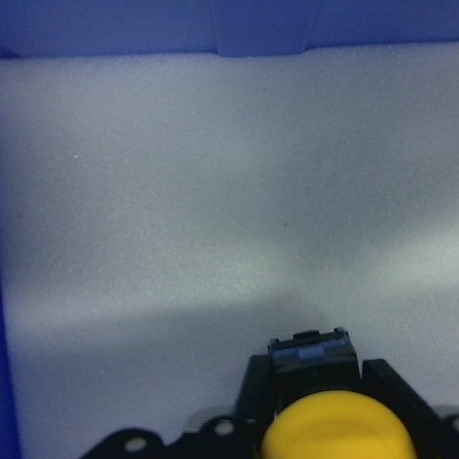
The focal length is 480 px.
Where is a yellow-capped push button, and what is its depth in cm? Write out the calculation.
Position in the image: (336, 433)
Endpoints: (271, 424), (402, 424)
Apparent size = 402 − 271 = 131 px
Physical size ≈ 3.1 cm
Depth = focal length × physical size ÷ apparent size = 480 × 3.1 ÷ 131 = 11.4 cm
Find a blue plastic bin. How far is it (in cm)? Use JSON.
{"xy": [260, 5], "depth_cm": 14.3}
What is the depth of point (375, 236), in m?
0.196
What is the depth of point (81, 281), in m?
0.188
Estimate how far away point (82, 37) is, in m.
0.162
